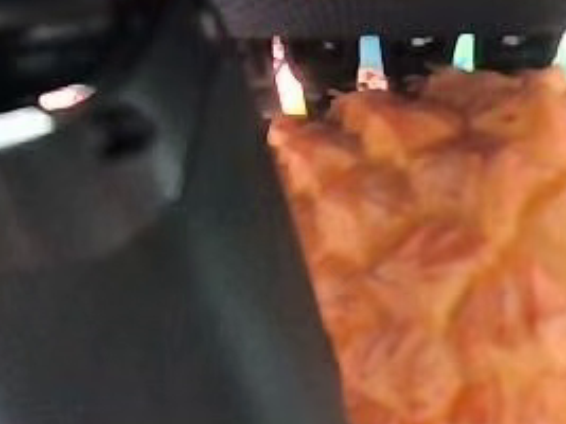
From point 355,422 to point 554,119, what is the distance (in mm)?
51

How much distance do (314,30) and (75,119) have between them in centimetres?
3.6

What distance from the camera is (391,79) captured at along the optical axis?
107mm

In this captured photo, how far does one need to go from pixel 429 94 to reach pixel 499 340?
1.59 inches

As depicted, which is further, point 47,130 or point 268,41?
point 268,41

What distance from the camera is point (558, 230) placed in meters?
0.080

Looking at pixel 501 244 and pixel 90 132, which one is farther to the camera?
pixel 501 244

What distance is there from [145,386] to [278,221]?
2.1cm

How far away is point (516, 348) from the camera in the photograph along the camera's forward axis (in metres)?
0.082

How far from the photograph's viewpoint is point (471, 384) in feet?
0.275

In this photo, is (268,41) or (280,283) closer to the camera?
(280,283)

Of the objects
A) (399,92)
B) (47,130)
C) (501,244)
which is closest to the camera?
(47,130)

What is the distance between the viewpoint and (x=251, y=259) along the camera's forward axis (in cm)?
6.4

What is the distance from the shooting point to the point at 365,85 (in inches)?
4.34

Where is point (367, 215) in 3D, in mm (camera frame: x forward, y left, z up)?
(90, -12, 0)

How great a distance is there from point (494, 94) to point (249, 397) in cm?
5.9

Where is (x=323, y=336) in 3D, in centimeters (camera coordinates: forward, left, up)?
(7.8, -0.5, -1.5)

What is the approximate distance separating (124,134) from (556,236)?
0.056m

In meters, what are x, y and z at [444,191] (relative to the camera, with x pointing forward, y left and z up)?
(0.087, -0.022, 0.003)

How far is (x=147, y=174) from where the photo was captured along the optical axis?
5.3cm

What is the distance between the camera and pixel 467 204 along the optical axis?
8.4cm

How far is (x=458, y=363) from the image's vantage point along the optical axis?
8.3 centimetres

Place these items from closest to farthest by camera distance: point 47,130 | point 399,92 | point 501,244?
point 47,130, point 501,244, point 399,92
